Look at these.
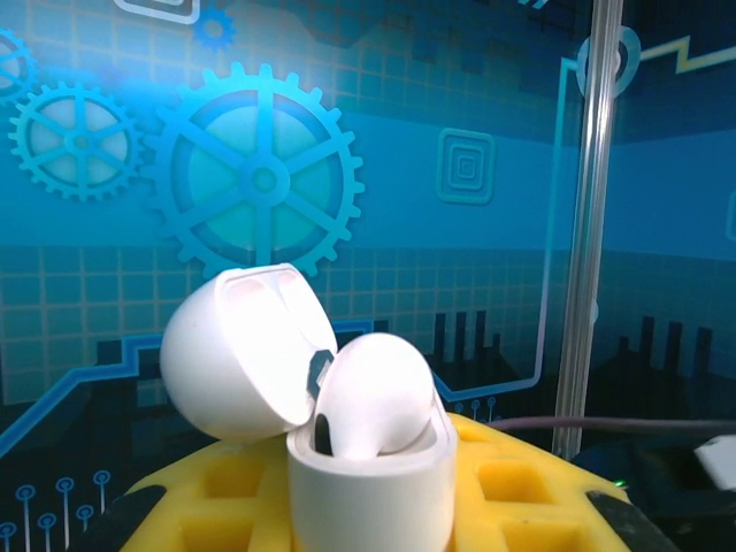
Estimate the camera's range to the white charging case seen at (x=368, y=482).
It's 49 millimetres away.
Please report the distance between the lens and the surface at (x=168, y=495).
62 millimetres, roughly.
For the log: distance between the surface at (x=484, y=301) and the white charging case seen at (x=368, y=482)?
Best guess: 756 millimetres.
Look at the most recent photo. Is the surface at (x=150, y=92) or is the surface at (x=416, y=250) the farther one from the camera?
The surface at (x=416, y=250) is farther.
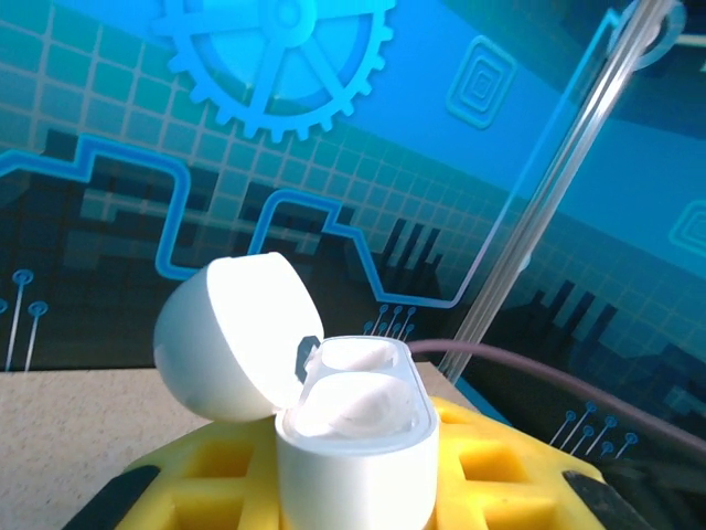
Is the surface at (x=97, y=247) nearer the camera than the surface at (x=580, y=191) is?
Yep.
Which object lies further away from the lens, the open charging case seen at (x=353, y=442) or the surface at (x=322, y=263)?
That would be the surface at (x=322, y=263).
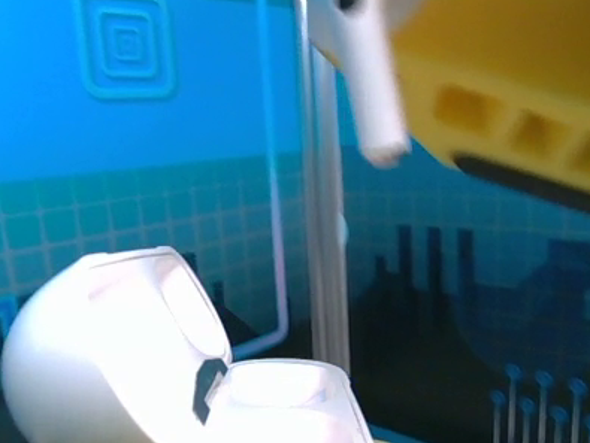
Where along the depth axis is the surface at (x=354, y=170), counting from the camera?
I'd say 813 millimetres.
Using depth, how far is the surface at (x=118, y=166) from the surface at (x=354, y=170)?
My estimate is 330 millimetres.
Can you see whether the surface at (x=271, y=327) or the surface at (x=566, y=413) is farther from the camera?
The surface at (x=271, y=327), I'd say.
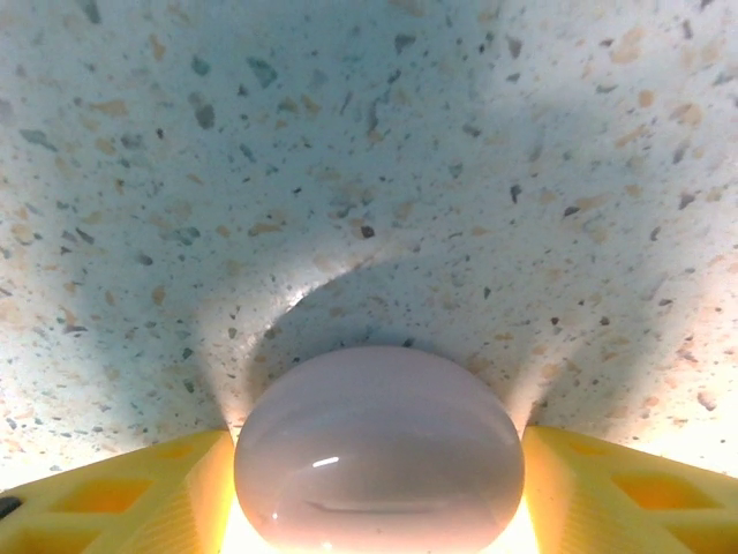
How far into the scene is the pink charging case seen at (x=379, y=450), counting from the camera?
I'd estimate 69 millimetres.
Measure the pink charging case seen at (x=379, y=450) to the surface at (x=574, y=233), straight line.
Estimated: 44 millimetres.
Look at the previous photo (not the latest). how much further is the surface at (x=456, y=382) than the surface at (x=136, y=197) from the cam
I'd say 111 millimetres.
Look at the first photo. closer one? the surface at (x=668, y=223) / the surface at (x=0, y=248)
Looks like the surface at (x=0, y=248).
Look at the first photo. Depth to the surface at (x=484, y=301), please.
Looks like 777 millimetres.
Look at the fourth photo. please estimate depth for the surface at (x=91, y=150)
The depth is 62 millimetres.
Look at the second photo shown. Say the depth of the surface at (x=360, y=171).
631 millimetres, roughly.
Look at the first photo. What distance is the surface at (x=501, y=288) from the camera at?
It's about 791 millimetres away.
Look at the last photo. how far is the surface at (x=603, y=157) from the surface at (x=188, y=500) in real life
Somewhere around 81 millimetres.
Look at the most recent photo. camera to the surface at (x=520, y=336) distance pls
It's roughly 77 millimetres from the lens.
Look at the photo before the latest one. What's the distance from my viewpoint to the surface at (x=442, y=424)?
Maybe 778 millimetres.
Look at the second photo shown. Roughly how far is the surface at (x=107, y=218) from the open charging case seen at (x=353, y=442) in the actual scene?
Roughly 520 millimetres in a straight line.
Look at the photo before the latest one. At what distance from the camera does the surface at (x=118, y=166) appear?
Close to 627 millimetres.
